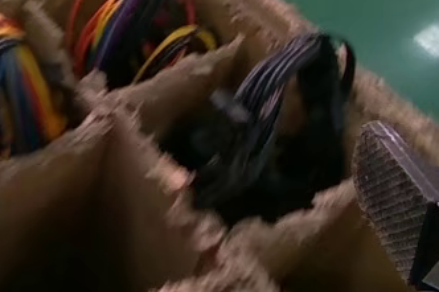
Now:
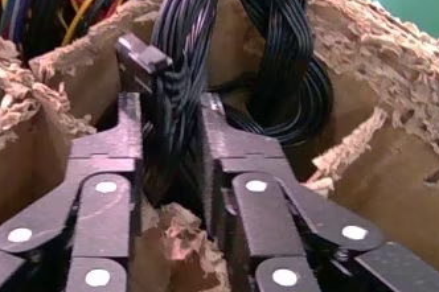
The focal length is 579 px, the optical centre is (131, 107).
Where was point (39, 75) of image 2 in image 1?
[116, 103]
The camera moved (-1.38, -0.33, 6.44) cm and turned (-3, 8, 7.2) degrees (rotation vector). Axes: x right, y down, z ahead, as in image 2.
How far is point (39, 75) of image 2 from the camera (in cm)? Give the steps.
In image 1: (116, 103)
Lens distortion: small
Without the rotation = (116, 103) rotated by (3, -8, -7.2) degrees = (32, 79)
Disparity in x = 32 - 39 = -7 px, too small to triangulate
Depth by eye: about 19.5 cm
